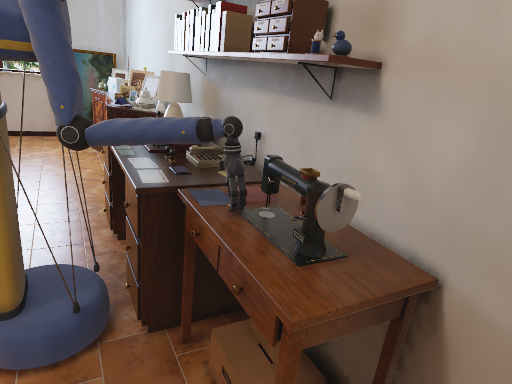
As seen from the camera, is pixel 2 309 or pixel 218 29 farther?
pixel 218 29

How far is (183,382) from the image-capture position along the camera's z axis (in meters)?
1.461

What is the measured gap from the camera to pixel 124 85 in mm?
3703

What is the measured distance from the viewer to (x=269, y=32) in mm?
1353

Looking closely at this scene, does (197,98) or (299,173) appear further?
(197,98)

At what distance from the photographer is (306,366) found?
1349 millimetres

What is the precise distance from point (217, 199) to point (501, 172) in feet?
3.003

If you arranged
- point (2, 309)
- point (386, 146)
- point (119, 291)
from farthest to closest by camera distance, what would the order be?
1. point (119, 291)
2. point (2, 309)
3. point (386, 146)

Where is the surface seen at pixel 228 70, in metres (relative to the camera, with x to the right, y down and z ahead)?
(-0.168, -0.742, 2.145)

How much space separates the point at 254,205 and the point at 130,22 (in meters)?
4.509

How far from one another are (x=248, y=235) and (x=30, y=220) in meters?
2.294

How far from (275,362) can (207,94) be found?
5.905 feet

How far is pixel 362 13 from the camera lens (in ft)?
3.892

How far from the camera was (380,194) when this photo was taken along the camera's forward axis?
1.168m

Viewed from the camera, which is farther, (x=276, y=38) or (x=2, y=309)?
(x=2, y=309)

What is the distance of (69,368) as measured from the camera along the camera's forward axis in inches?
57.68

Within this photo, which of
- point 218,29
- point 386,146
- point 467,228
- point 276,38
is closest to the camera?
point 467,228

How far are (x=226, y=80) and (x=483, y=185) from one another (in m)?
1.648

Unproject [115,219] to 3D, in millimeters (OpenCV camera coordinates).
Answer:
(-978, 191, 2442)

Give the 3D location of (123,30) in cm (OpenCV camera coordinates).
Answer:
(-196.8, -239.8, 521.3)

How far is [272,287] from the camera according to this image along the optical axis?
85.5cm

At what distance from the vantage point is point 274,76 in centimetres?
169.3

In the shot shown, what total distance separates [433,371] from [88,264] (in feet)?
6.410
